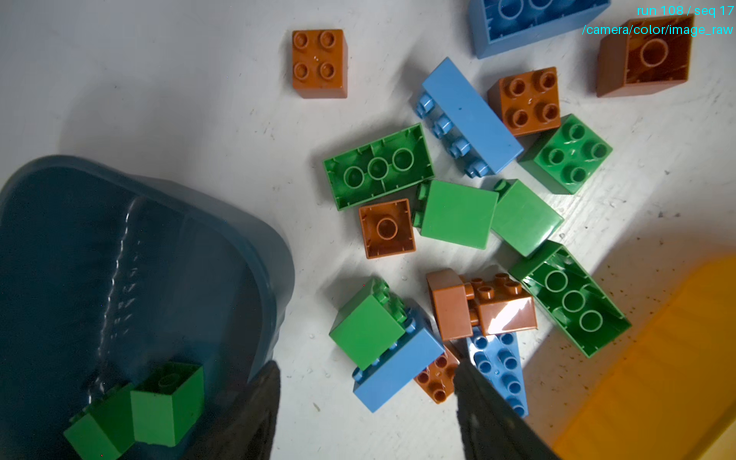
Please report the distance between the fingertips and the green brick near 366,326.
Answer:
Around 7.1 cm
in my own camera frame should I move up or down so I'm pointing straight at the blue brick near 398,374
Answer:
Down
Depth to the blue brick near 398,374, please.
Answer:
Around 16.6 cm
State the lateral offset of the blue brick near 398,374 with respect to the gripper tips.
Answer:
2.2 cm right
